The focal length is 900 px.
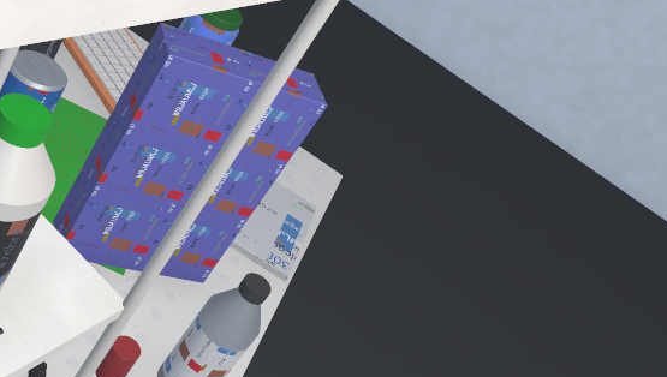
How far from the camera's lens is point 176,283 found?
1.079 meters

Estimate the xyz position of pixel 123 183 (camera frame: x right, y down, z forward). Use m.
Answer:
(-0.225, -0.006, 0.953)

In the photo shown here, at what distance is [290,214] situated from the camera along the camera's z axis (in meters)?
1.304

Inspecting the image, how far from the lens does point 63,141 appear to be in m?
1.154

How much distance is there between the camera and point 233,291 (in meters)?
0.898

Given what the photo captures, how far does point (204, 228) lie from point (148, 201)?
3.34 inches

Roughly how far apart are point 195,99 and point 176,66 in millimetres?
47

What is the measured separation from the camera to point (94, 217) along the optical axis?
976 mm

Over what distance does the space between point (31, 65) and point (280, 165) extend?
0.323 meters

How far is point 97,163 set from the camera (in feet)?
3.130

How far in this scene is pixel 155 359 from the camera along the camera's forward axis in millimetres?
974

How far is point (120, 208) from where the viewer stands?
3.207 feet

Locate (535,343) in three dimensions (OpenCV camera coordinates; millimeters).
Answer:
(604, 467, 2765)

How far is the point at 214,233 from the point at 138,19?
0.728 m

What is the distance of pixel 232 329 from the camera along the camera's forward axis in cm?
88.8

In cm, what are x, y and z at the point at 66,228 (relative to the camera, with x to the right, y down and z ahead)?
(-29.7, 4.5, 99.2)
